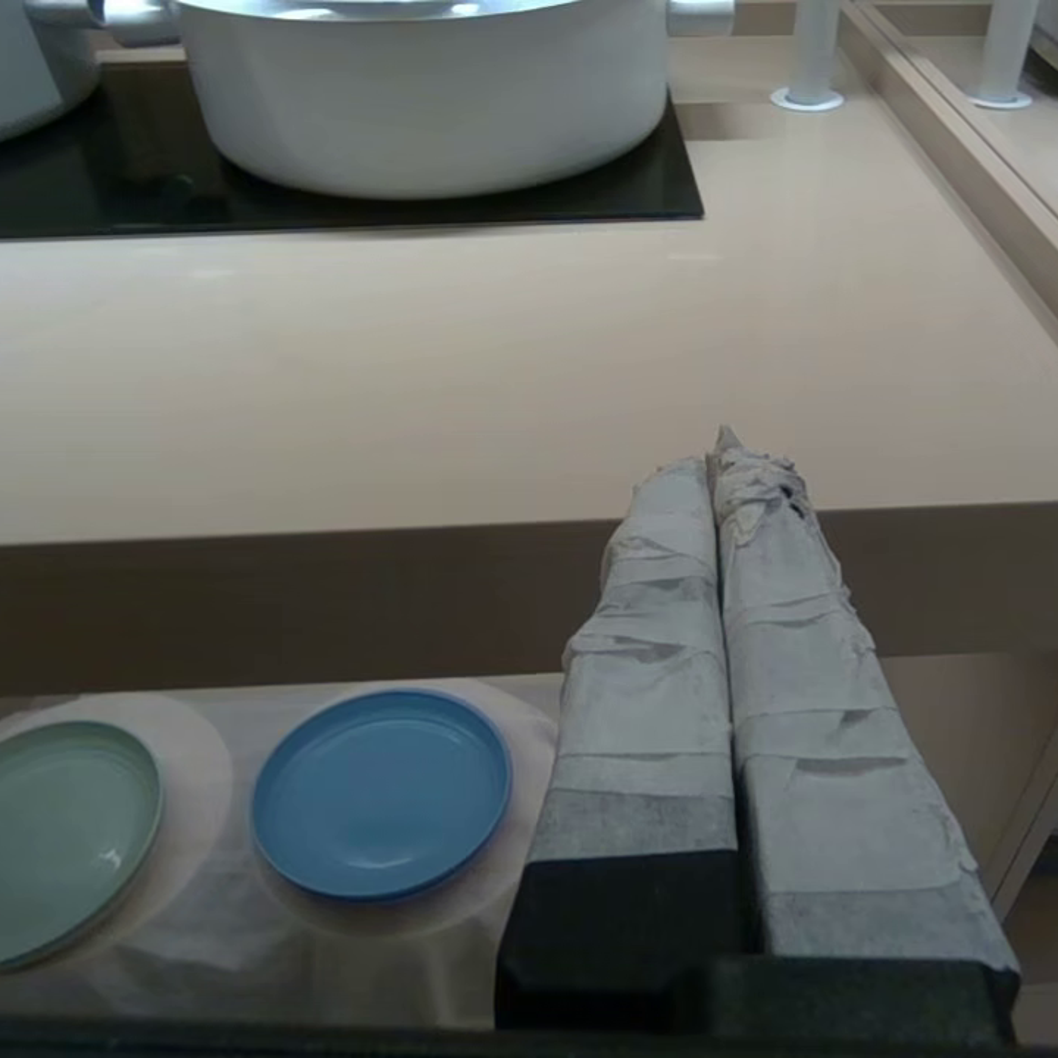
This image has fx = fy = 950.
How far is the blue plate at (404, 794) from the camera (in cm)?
71.2
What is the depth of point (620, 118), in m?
0.59
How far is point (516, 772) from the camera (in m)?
0.74
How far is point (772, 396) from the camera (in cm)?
42.4
